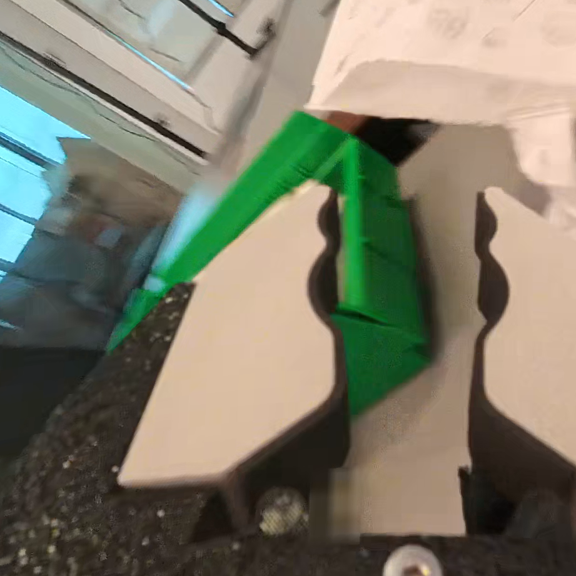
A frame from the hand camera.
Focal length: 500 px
Operator: How far into the scene is point 495,339, counting from the camera?
Robot: Around 77 mm.
Operator: Of point 149,57 and point 547,64, which has the smaller depth?
Robot: Point 547,64.
Operator: Please identify which of point 101,516 and point 530,251 is nearest the camera.
Robot: Point 101,516.
Operator: Roughly how far is point 530,251 from point 101,516 in the actual scene?
Robot: Around 80 mm.
Operator: Camera-to-point 90,21 range?
Robot: Around 3901 mm.
Operator: Where along the depth axis is point 488,568, counting from the camera?
Robot: Around 51 mm.
Operator: Measure point 90,21 to point 488,568, straight line.
Robot: Around 4548 mm.
Operator: Point 495,339 is how far from point 547,64?
Robot: Around 128 mm.
